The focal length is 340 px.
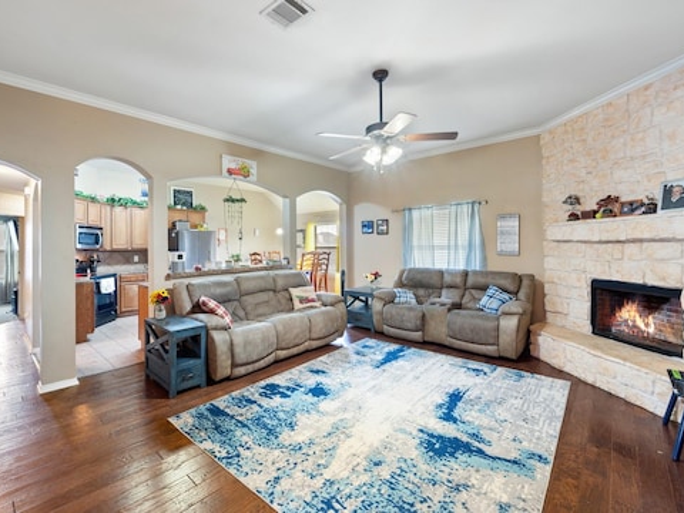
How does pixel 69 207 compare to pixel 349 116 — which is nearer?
pixel 69 207

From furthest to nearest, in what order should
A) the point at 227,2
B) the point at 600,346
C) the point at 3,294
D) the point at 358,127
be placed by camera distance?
the point at 3,294 → the point at 358,127 → the point at 600,346 → the point at 227,2

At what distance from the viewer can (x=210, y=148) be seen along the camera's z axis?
4.26 meters

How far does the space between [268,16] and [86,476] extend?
3.11 metres

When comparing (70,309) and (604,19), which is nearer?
(604,19)

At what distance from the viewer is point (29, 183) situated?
4.51 metres

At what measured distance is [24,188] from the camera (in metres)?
5.14

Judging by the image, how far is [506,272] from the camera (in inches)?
196

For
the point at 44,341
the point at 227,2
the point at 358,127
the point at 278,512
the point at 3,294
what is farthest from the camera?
the point at 3,294

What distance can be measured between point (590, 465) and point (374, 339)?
2802 mm

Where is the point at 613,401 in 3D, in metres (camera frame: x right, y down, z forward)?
(2.33, 1.26, 3.27)

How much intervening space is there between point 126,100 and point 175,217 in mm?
4244

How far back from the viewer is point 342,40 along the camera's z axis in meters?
2.52

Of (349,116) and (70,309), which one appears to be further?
(349,116)

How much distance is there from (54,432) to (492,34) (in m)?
4.35

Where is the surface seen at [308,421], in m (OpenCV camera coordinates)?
(-0.28, 1.29, 2.64)

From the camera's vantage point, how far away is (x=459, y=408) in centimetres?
298

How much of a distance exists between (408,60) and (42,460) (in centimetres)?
394

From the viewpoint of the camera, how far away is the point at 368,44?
2.61 m

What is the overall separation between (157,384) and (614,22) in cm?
474

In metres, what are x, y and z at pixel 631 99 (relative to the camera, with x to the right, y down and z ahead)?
(2.81, -1.55, 3.72)

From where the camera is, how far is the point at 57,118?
2.95 metres

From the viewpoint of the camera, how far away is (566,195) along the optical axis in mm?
4494
